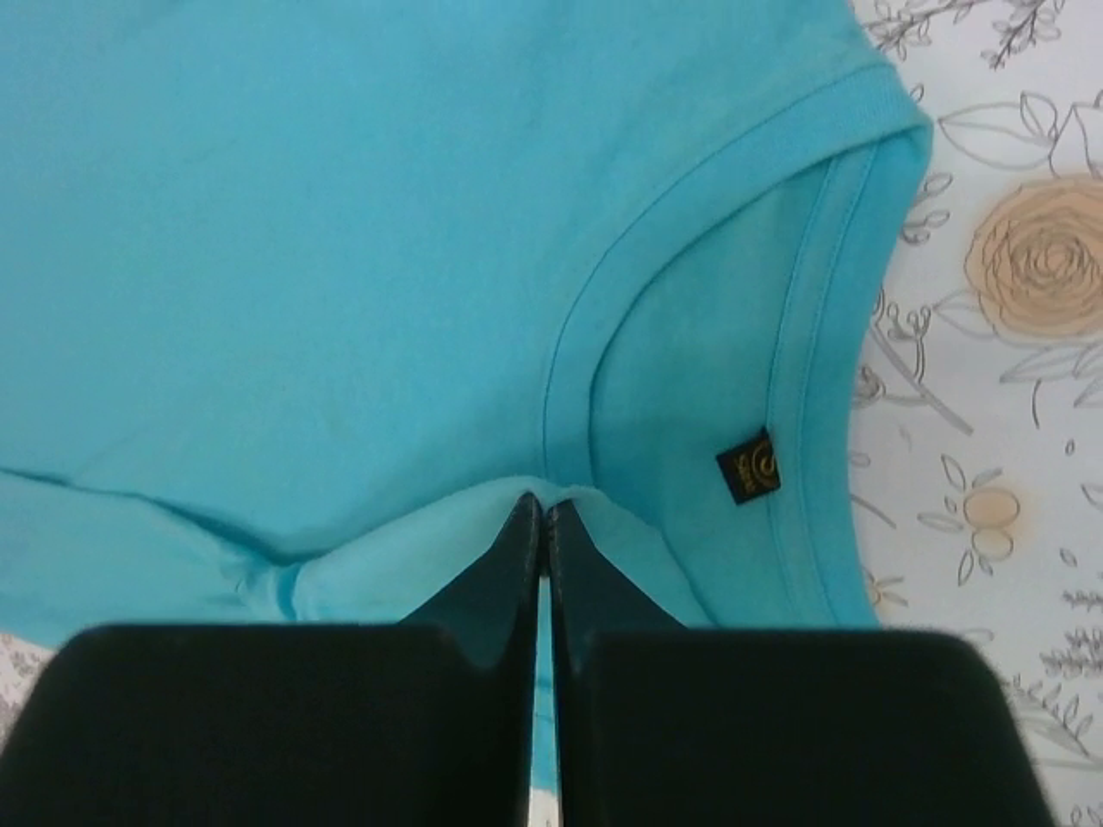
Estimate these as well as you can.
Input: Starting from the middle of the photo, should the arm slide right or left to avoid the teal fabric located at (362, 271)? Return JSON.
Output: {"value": "right"}
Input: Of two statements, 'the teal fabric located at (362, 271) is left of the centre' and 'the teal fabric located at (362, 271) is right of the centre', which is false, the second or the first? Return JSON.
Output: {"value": "the second"}
